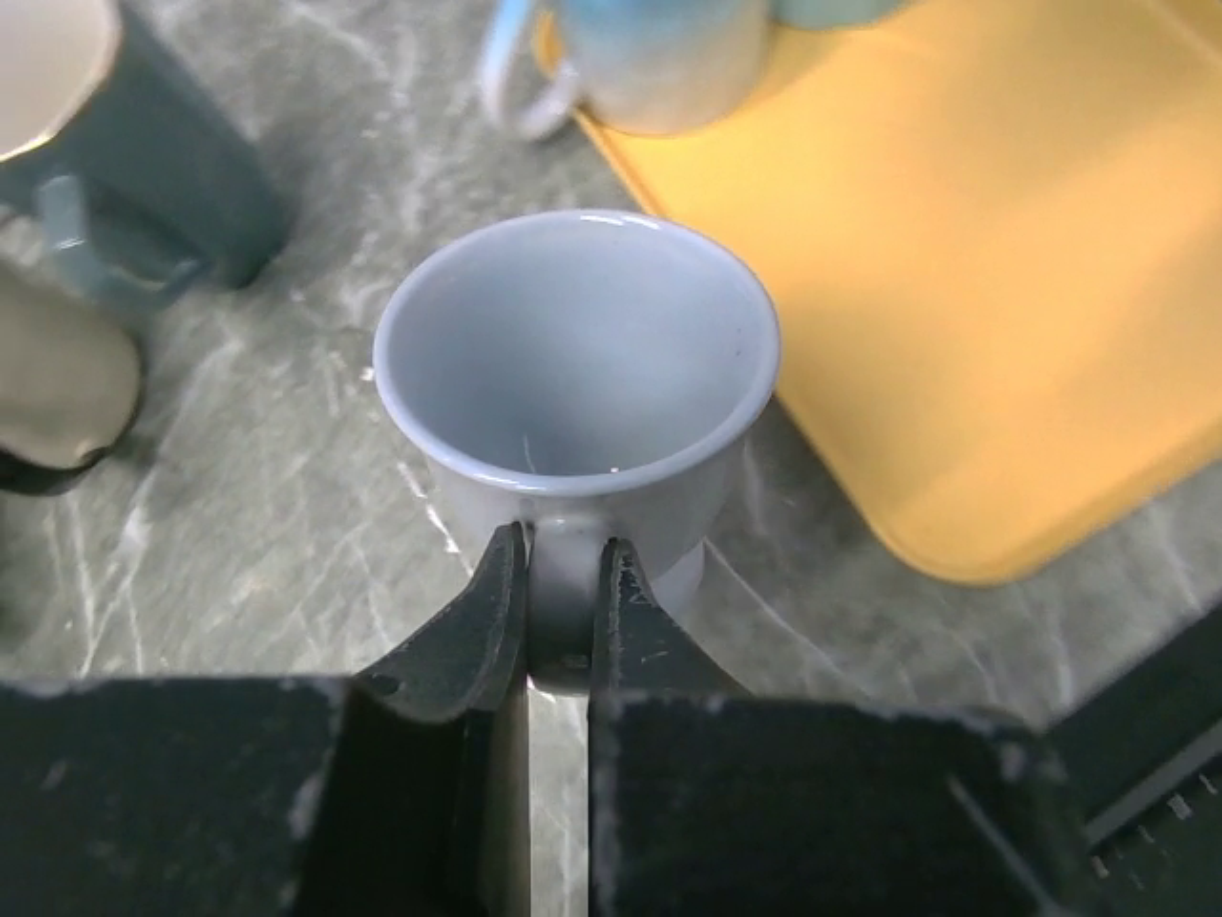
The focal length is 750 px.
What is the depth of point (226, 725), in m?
0.033
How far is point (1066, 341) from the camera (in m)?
0.266
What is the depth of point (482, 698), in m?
0.071
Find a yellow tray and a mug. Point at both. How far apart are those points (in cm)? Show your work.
Yellow tray: at (969, 190), depth ≈ 28.7 cm
Mug: at (655, 65), depth ≈ 27.8 cm
Offset in the image plane ≈ 12.9 cm
Depth offset = 28.7 - 27.8 = 0.9 cm
Straight-line distance = √(offset in the image plane² + depth offset²) = √(12.9² + 0.9²) = 12.9 cm
